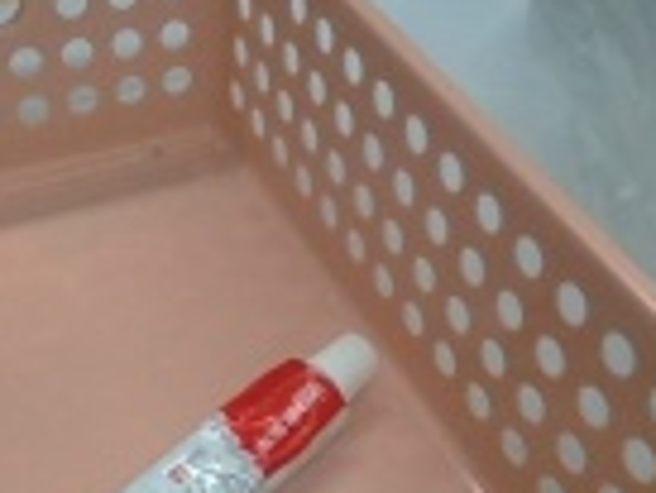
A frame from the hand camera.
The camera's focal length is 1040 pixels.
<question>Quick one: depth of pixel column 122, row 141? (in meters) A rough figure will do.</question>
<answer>0.33 m</answer>
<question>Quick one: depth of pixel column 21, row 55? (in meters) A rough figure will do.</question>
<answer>0.30 m</answer>
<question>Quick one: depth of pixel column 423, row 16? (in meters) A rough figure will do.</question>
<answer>0.41 m</answer>
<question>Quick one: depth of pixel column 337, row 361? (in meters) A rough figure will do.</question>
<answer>0.25 m</answer>
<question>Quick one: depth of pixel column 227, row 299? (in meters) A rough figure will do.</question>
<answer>0.29 m</answer>
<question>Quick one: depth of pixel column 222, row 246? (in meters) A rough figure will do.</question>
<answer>0.31 m</answer>
